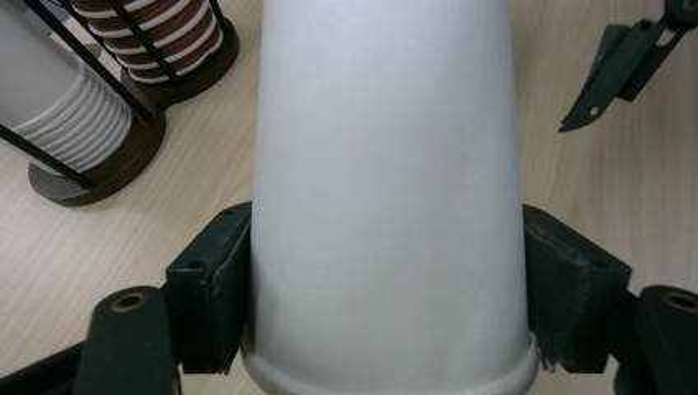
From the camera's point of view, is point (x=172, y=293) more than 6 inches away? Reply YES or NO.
NO
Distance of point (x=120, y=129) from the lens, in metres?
0.258 metres
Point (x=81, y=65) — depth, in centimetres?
23.5 centimetres
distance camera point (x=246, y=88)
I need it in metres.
0.285 metres
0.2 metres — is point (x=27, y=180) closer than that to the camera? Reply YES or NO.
NO
